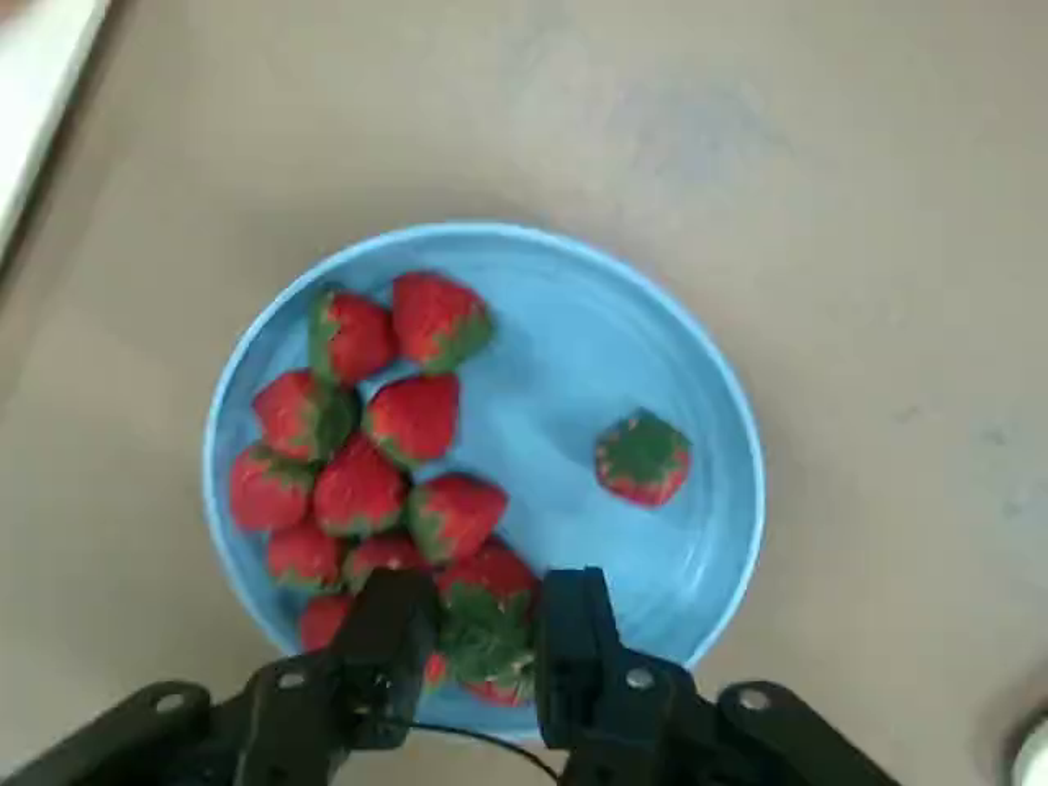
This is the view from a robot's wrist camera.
Before the grasp: does the dark red strawberry fit within a 3 inches grip aperture?
Answer:
yes
Give the depth of the blue plate relative to the camera. Answer in inches. Leave out the unit.
Answer:
9.4
